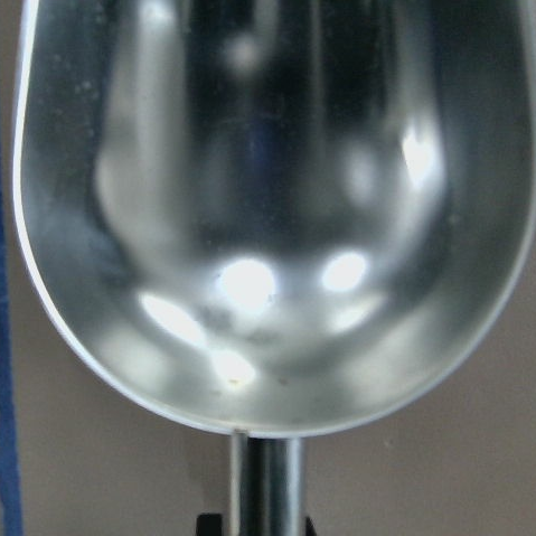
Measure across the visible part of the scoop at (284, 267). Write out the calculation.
Real size ~ 11.8 cm
Edge pixels: (28, 267), (519, 267)
Size in the image = 519 - 28 = 491 px
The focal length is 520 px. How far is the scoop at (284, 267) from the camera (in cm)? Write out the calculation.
Distance from the camera = focal length * real size / size in the image = 520 * 11.8 / 491 = 12.5 cm
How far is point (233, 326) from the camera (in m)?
0.126
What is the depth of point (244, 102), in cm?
12.8
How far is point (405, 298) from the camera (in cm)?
12.7
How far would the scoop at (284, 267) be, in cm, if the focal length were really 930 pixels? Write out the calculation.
Distance from the camera = focal length * real size / size in the image = 930 * 11.8 / 491 = 22.4 cm
